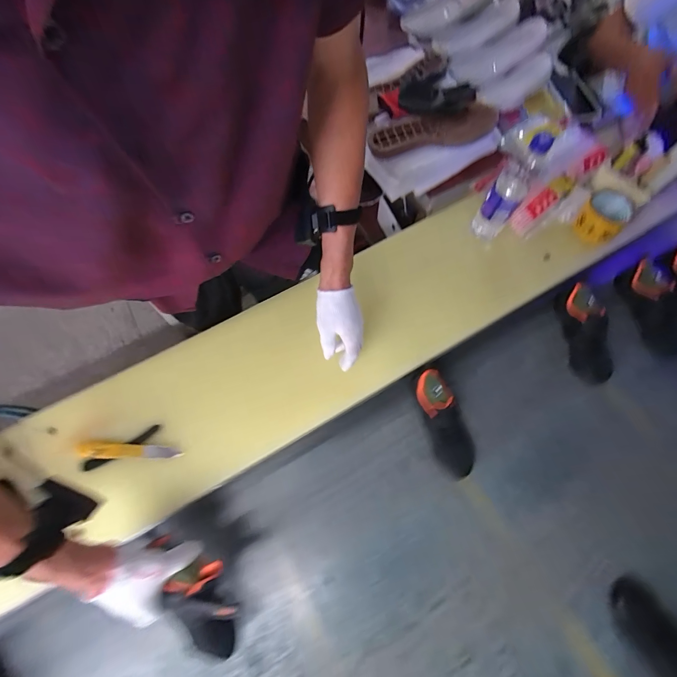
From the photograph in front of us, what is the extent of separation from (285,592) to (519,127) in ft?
3.499

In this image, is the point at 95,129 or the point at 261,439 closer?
the point at 95,129

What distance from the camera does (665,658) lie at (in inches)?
19.84

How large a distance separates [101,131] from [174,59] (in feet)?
0.200

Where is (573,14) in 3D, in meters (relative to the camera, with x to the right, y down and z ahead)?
(1.136, -1.566, 1.571)

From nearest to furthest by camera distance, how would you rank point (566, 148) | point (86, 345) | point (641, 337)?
point (641, 337), point (566, 148), point (86, 345)

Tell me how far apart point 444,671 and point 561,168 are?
3.223 ft

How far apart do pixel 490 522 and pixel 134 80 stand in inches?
28.00

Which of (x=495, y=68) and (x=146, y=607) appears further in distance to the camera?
(x=495, y=68)

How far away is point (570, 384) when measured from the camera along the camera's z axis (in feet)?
2.079

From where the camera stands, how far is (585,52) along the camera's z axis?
1.028 meters

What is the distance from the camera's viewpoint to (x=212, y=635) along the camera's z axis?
46.0 centimetres

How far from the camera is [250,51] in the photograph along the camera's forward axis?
21.8 centimetres

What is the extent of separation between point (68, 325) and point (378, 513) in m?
1.514

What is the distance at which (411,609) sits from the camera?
1.737 feet

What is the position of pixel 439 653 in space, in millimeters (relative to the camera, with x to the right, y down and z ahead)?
(160, 499, 515)

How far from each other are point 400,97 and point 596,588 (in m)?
1.040

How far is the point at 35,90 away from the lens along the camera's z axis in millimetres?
160

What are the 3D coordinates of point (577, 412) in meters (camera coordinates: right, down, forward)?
(0.454, 0.139, 0.616)

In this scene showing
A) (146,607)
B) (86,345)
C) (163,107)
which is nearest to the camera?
(163,107)

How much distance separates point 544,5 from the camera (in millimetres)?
1586

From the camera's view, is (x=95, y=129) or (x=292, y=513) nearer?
(x=95, y=129)

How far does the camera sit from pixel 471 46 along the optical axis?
834mm
